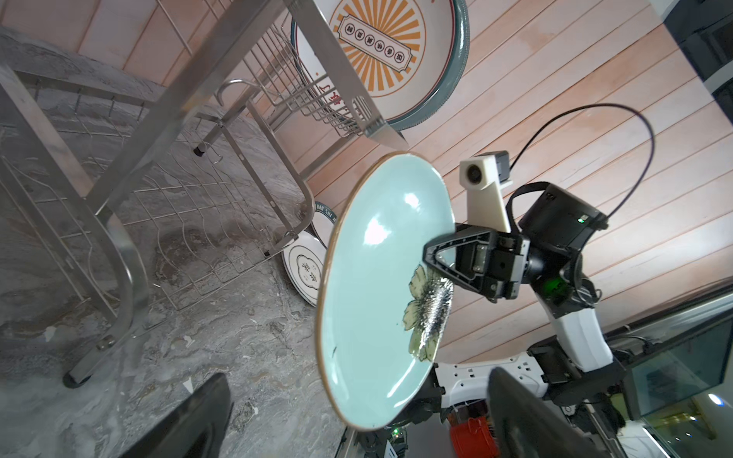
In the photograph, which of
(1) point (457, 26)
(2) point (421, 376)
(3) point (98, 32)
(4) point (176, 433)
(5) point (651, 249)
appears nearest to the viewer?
(4) point (176, 433)

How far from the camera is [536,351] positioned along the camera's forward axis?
0.497m

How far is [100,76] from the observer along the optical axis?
1.311ft

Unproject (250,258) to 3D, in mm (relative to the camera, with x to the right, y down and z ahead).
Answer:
(-213, 51, 468)

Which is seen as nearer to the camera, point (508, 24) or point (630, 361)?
point (630, 361)

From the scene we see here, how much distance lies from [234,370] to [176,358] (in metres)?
0.074

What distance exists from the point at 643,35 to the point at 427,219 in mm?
813

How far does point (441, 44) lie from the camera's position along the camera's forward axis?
32.6 cm

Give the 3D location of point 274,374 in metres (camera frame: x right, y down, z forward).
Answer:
(-0.140, 0.207, 0.387)

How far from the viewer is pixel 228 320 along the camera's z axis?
36.9cm

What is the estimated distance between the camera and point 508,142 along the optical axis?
0.733 meters

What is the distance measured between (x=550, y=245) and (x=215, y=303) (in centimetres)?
45.0

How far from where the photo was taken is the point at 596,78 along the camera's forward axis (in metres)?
0.668

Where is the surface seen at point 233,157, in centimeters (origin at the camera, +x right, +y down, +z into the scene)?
(-30.4, -15.1, 58.6)

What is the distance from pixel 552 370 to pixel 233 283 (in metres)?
0.575

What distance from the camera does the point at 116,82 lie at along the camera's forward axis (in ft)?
1.374

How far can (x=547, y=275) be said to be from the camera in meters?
0.347

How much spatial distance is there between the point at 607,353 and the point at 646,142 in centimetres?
54.6

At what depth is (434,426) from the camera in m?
0.728

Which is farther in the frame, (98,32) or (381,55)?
(98,32)

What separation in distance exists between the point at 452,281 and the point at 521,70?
0.682 meters

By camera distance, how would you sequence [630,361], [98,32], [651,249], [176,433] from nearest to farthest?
1. [176,433]
2. [98,32]
3. [630,361]
4. [651,249]

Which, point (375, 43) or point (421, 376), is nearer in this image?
point (421, 376)
